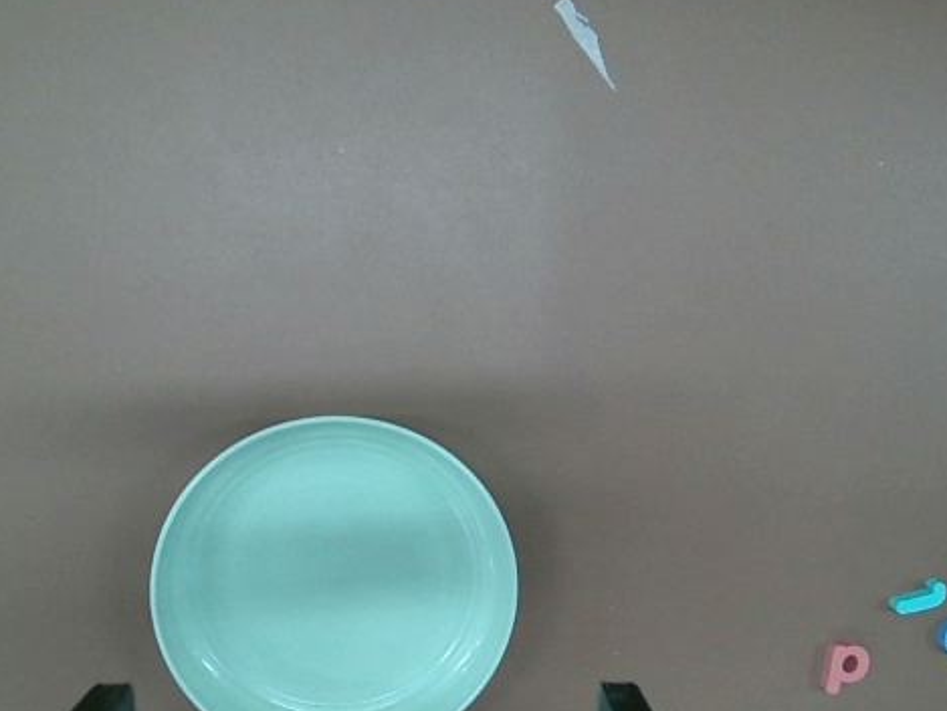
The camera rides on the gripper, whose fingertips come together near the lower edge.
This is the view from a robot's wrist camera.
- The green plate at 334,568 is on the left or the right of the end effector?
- Left.
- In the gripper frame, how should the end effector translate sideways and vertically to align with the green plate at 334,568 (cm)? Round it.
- 4 cm left; 5 cm down.
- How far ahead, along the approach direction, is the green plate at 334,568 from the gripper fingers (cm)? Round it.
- 27 cm.
